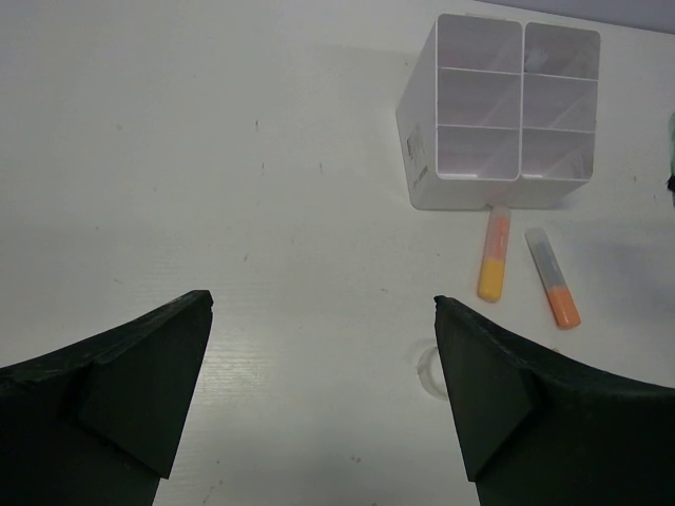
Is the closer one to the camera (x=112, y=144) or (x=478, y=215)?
(x=112, y=144)

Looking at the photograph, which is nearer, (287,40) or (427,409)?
(427,409)

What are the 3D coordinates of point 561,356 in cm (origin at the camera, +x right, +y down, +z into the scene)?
(4.8, 2.2, 8.9)

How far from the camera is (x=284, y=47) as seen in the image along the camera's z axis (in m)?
0.507

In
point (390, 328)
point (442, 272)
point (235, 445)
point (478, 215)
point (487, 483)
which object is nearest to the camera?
point (487, 483)

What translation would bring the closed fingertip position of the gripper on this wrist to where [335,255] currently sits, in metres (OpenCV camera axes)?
(0.004, -0.018, 0.278)

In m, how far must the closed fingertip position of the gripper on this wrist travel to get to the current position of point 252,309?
0.255

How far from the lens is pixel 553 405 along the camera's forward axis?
2.69 inches

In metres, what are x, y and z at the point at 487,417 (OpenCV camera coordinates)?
(0.035, 0.038, 0.097)

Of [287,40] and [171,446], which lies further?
[287,40]

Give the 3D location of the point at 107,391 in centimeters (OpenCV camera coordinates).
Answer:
(-4.7, 2.7, 8.3)

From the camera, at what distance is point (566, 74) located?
1.568ft

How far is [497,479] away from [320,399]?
30.0 centimetres

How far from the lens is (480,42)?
427 millimetres

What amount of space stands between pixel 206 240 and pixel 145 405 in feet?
1.047

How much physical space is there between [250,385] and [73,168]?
273mm

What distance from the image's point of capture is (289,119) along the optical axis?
472mm

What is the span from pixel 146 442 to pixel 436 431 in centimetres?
34.0

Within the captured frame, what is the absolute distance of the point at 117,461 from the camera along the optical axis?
0.289 feet

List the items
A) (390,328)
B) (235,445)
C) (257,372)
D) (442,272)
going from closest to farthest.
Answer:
(235,445)
(257,372)
(390,328)
(442,272)

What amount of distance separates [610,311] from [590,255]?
0.226ft

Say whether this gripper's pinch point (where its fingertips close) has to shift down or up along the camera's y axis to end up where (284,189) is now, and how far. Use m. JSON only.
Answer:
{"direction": "up", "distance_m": 0.088}

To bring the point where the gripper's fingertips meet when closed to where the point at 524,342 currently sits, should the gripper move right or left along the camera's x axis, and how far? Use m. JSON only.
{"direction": "right", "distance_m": 0.051}

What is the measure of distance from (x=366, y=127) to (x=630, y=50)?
0.496 m

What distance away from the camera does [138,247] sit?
388 millimetres

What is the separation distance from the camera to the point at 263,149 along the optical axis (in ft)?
1.483

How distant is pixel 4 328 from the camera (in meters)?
0.343
